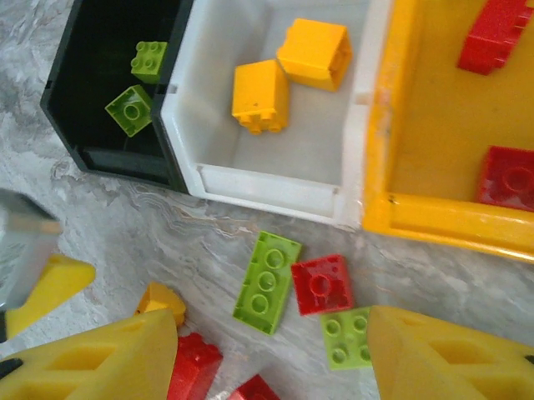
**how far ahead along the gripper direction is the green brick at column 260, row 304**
around 0.102 meters

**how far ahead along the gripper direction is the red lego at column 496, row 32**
around 0.127 meters

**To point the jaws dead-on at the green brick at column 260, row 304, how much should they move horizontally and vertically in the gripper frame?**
left by 0.006 meters, then down by 0.087 meters

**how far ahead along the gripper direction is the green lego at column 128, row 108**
around 0.220 meters

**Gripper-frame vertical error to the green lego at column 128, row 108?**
up by 0.024 meters

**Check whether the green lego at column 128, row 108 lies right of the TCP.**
no

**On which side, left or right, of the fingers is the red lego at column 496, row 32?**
right

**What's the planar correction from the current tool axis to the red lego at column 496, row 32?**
right by 0.123 meters, then up by 0.080 meters

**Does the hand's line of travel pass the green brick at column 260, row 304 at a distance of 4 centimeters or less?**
no

